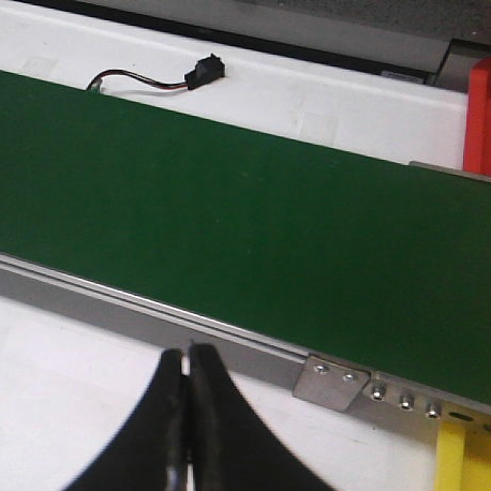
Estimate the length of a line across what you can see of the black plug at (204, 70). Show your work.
Actual span ≈ 3.9 cm
Opposite edges: (186, 79), (222, 63)
Span in the image = sqrt((222 - 186)^2 + (79 - 63)^2) = 39 px
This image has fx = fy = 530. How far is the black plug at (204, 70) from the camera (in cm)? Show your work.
Distance = focal length * actual span / span in the image = 530 * 3.9 / 39 = 53.0 cm
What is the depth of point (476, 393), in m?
0.272
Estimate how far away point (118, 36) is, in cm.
54.9
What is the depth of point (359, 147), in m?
0.453
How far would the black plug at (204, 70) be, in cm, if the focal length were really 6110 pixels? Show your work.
Distance = focal length * actual span / span in the image = 6110 * 3.9 / 39 = 611.0 cm
